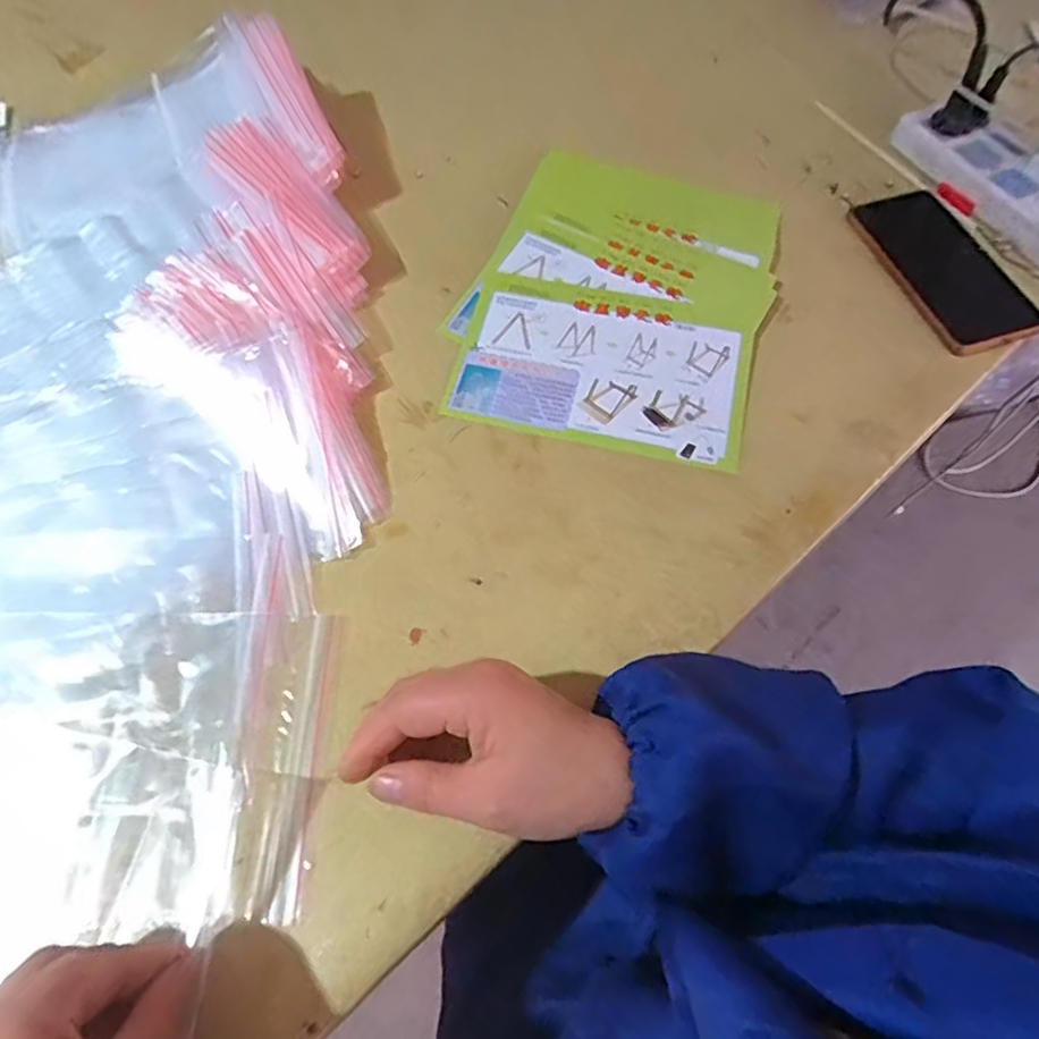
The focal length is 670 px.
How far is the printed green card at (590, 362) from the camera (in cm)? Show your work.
Edges: (470, 323), (750, 379)
Actual size ≈ 21.1 cm
Size in pixels = sqrt((750 - 470)^2 + (379 - 323)^2) = 286 px
Depth = focal length * actual size / size in pixels = 670 * 21.1 / 286 = 49.4 cm
